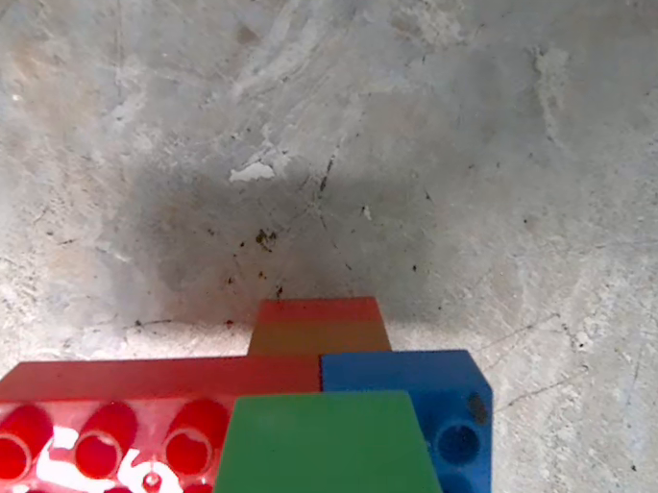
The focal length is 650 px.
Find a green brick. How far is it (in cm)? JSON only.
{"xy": [325, 464], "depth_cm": 9.2}
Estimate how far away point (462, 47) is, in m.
0.170
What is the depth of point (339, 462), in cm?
9.2
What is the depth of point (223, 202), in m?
0.173
